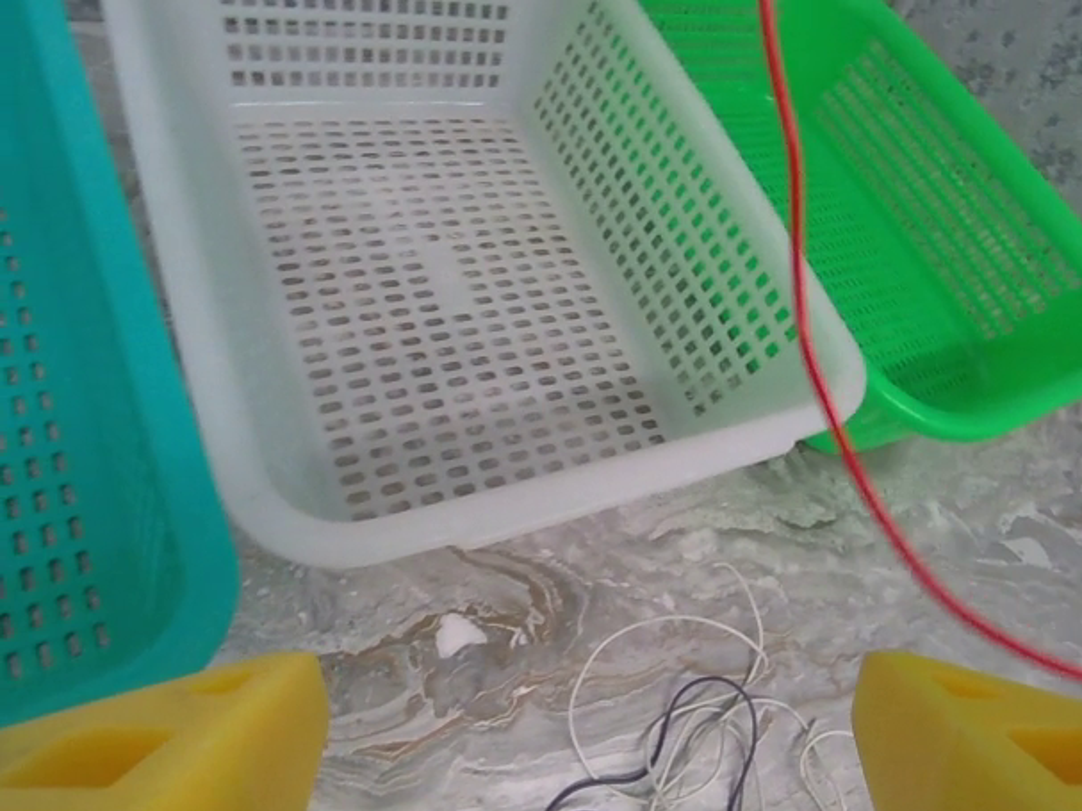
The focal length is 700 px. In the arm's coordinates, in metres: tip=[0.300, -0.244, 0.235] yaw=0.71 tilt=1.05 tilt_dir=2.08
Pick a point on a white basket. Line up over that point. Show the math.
White basket: pixel (473, 253)
Spot straight below the gripper: (410, 808)
Error right in the image ≈ -0.003 m
Error up in the image ≈ 0.280 m
Image right, in the arm's axes = (cos(yaw), sin(yaw)) = (cos(0.71), sin(0.71)) = (0.758, 0.652)
Image up, in the arm's axes = (-sin(yaw), cos(yaw)) = (-0.652, 0.758)
Move = error right · image right + error up · image up = -0.003 · (0.758, 0.652) + 0.280 · (-0.652, 0.758) = (-0.185, 0.210) m
Goal = tip + move = (0.300, -0.244) + (-0.185, 0.210) = (0.115, -0.034) m
Length of the move = √((-0.185)² + 0.210²) = 0.280 m
Lined up already (within 0.02 m)? 0.280 ≥ 0.02, so no
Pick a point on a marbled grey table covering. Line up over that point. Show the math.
Marbled grey table covering: pixel (450, 756)
Spot straight below the gripper: (410, 808)
Error right in the image ≈ 0.013 m
Error up in the image ≈ 0.019 m
Image right, in the arm's axes = (cos(yaw), sin(yaw)) = (cos(0.71), sin(0.71)) = (0.758, 0.652)
Image up, in the arm's axes = (-sin(yaw), cos(yaw)) = (-0.652, 0.758)
Move = error right · image right + error up · image up = 0.013 · (0.758, 0.652) + 0.019 · (-0.652, 0.758) = (-0.003, 0.023) m
Goal = tip + move = (0.300, -0.244) + (-0.003, 0.023) = (0.297, -0.221) m
Length of the move = √((-0.003)² + 0.023²) = 0.023 m
Lined up already (within 0.02 m)? 0.023 ≥ 0.02, so no
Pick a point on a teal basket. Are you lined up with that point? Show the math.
Teal basket: pixel (116, 551)
Spot straight below the gripper: (410, 808)
Error right in the image ≈ -0.126 m
Error up in the image ≈ 0.085 m
Image right, in the arm's axes = (cos(yaw), sin(yaw)) = (cos(0.71), sin(0.71)) = (0.758, 0.652)
Image up, in the arm's axes = (-sin(yaw), cos(yaw)) = (-0.652, 0.758)
Move = error right · image right + error up · image up = -0.126 · (0.758, 0.652) + 0.085 · (-0.652, 0.758) = (-0.151, -0.018) m
Goal = tip + move = (0.300, -0.244) + (-0.151, -0.018) = (0.149, -0.262) m
Length of the move = √((-0.151)² + (-0.018)²) = 0.152 m
Lined up (within 0.02 m)? 0.152 ≥ 0.02, so no
